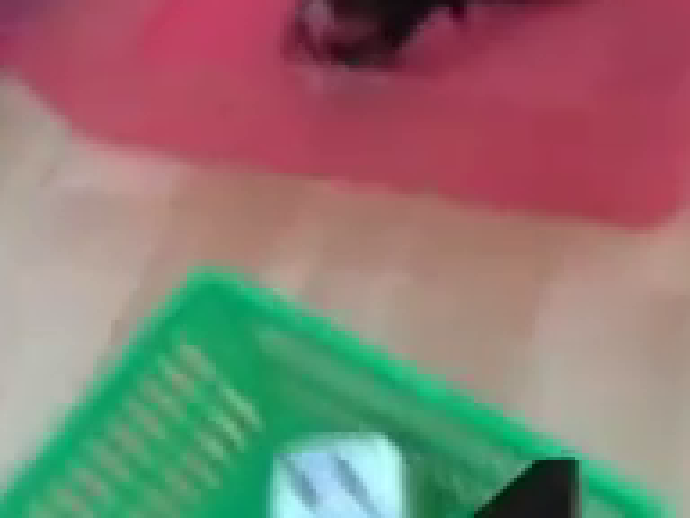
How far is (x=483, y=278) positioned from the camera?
369 mm

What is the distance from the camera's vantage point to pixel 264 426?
35.6 cm

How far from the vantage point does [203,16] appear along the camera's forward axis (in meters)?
0.477

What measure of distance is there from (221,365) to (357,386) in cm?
4.8

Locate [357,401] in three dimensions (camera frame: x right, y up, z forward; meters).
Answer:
(0.005, -0.038, 0.317)

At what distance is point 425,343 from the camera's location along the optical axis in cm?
36.1

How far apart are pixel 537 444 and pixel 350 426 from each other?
7.7cm

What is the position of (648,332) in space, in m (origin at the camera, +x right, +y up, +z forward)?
(0.091, -0.022, 0.340)

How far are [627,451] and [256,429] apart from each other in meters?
0.110

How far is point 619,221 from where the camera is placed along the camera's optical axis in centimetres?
36.3

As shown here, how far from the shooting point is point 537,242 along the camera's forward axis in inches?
14.60

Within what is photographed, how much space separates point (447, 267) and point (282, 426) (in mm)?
72

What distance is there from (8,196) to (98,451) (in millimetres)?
159

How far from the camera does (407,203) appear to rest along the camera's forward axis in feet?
1.299

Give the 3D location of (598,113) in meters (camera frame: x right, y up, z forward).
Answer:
(0.071, 0.041, 0.319)

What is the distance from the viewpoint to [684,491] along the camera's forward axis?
1.010 feet

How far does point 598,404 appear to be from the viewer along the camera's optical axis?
0.332m
